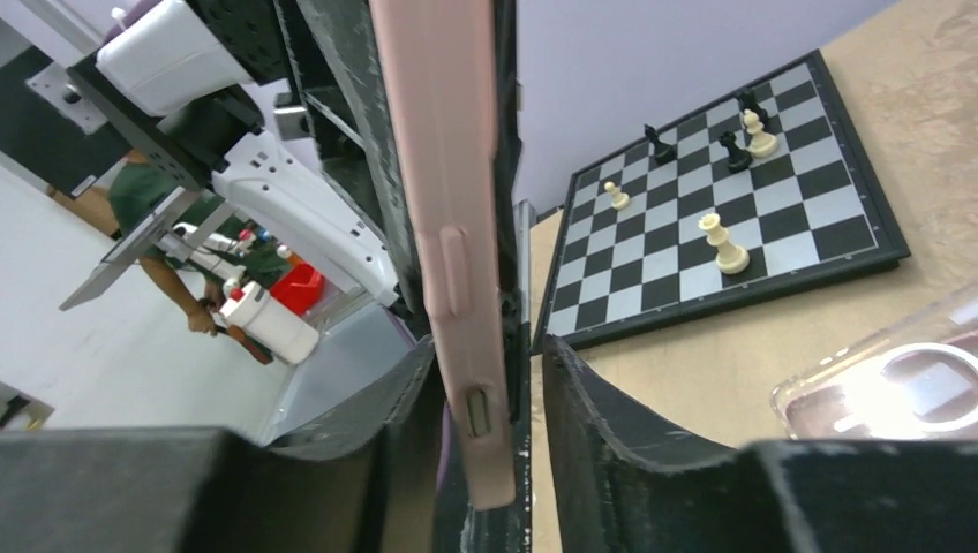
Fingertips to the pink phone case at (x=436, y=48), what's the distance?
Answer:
4.0 inches.
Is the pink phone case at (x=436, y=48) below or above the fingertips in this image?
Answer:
Above.
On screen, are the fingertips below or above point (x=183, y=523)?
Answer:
Above.
